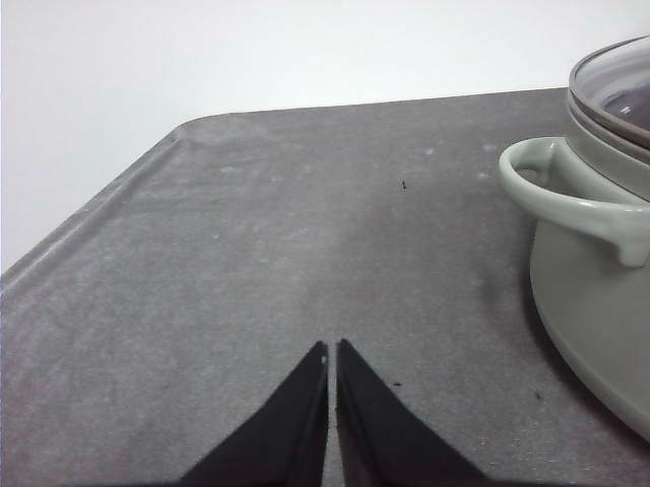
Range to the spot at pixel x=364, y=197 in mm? About 466 mm.
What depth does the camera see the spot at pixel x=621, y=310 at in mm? About 186 mm.
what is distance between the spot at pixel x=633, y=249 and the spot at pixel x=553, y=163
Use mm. About 65 mm.
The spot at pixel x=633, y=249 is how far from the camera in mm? About 167 mm.
